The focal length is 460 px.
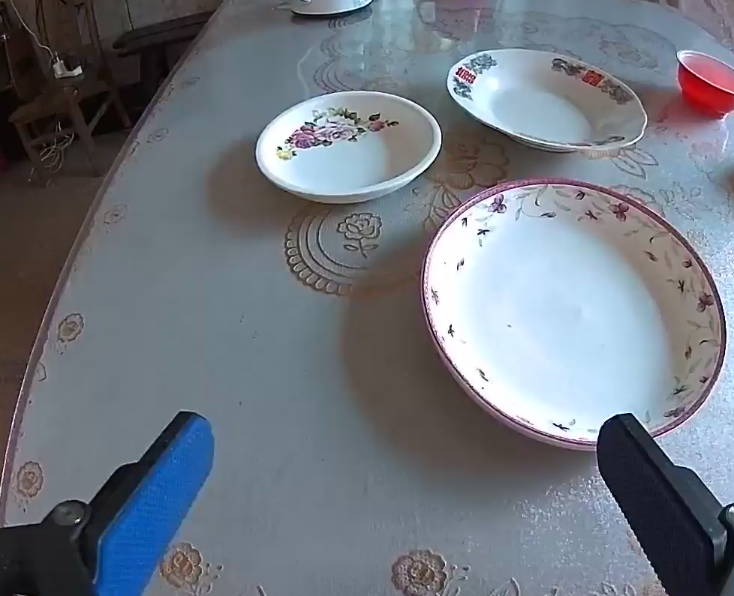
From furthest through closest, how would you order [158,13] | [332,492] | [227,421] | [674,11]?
[158,13]
[674,11]
[227,421]
[332,492]

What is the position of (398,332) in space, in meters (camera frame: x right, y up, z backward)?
(0.020, -0.021, -0.284)

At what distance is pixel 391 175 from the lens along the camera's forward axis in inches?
14.52

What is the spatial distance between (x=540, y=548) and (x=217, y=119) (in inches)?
18.81

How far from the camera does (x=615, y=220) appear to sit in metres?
0.311

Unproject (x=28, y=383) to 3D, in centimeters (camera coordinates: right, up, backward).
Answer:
(-25.7, -6.7, -27.6)

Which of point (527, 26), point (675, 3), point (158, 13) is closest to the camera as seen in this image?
point (527, 26)

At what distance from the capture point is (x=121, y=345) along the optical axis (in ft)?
0.959

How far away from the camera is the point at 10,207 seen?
171.8 centimetres

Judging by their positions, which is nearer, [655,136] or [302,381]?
[302,381]

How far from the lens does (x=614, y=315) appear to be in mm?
274

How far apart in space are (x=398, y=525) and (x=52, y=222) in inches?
78.60

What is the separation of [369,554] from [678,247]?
0.289 m

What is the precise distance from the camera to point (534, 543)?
0.203 metres

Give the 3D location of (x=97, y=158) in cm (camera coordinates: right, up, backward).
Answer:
(-124.6, 61.8, -178.7)

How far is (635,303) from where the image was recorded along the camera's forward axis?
278 mm

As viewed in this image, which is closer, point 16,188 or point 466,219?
point 466,219

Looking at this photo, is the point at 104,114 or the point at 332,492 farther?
the point at 104,114

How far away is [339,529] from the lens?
21.7 centimetres

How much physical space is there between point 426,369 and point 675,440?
162 mm

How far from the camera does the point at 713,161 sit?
1.232ft

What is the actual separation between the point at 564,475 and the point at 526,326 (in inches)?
3.78

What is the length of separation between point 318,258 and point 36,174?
2.317 m
